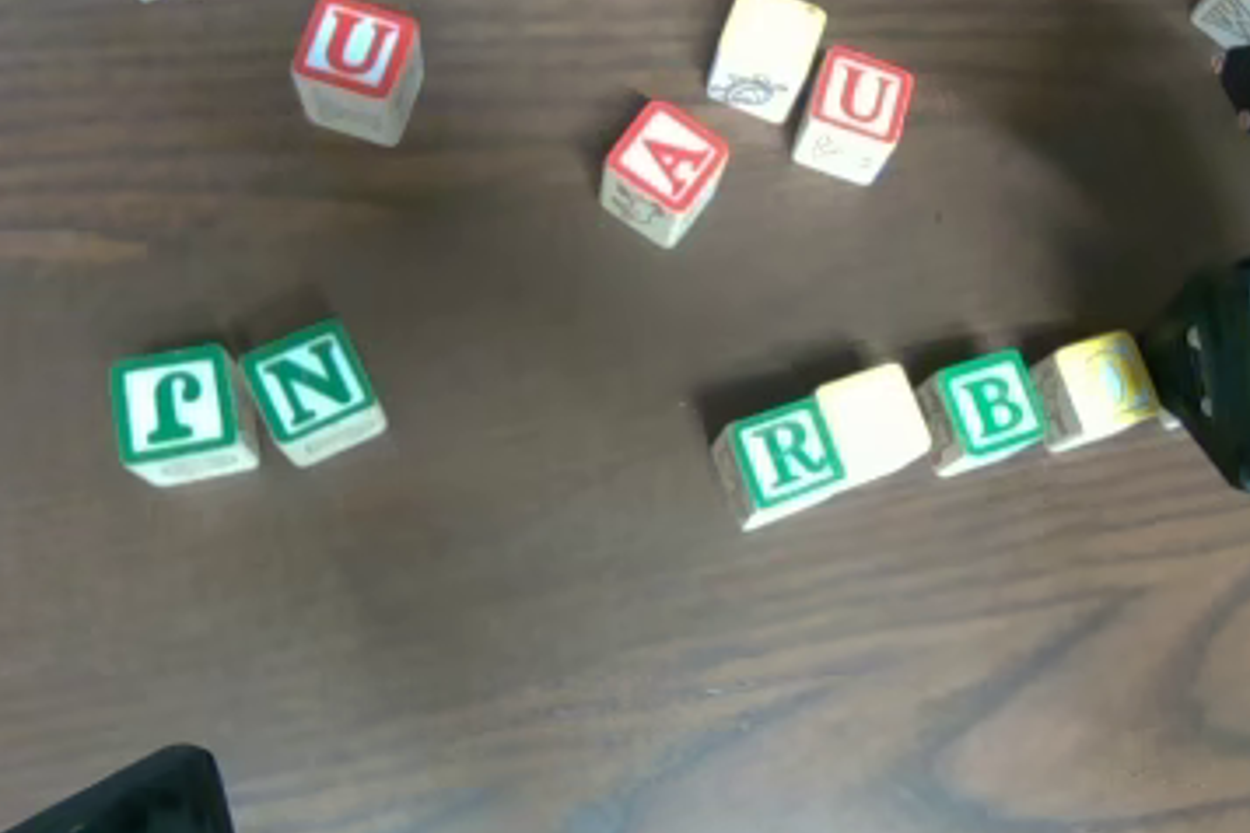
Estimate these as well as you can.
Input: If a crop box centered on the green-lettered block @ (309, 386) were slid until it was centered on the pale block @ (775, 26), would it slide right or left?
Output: right
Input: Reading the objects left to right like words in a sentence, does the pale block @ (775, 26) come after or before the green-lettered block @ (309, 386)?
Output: after
